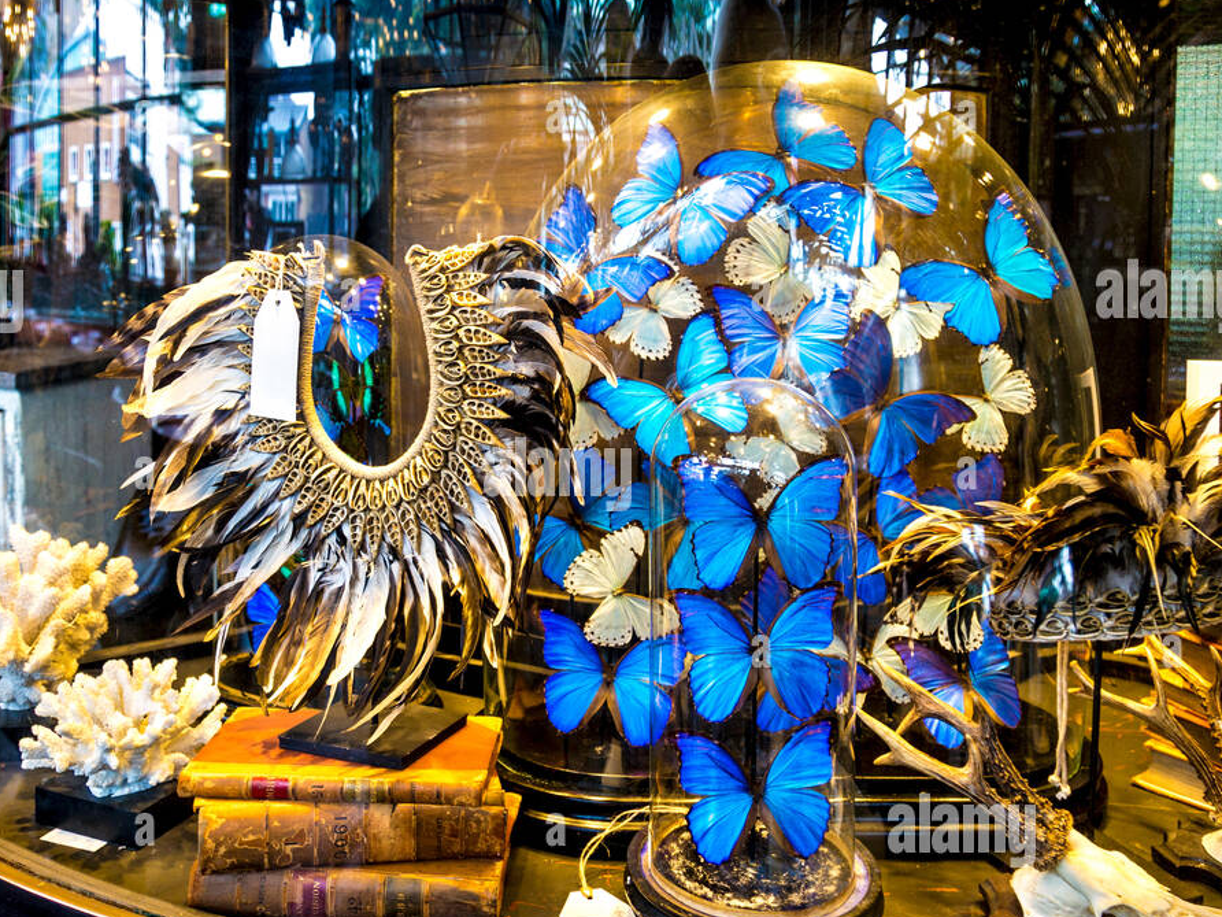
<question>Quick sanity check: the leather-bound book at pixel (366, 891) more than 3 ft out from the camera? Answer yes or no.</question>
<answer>Yes.</answer>
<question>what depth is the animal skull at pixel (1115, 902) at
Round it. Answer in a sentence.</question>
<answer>The depth is 4 ft.</answer>
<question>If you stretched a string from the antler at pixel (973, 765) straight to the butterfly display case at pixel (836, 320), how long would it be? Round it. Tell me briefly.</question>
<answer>~1 ft</answer>
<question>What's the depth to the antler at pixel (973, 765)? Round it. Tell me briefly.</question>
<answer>Roughly 4 ft from the viewpoint.</answer>
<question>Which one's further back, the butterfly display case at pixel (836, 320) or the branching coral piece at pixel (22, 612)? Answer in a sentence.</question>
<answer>It would be the branching coral piece.</answer>
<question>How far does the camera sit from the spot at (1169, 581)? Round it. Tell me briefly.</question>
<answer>Looks like 4 ft.</answer>
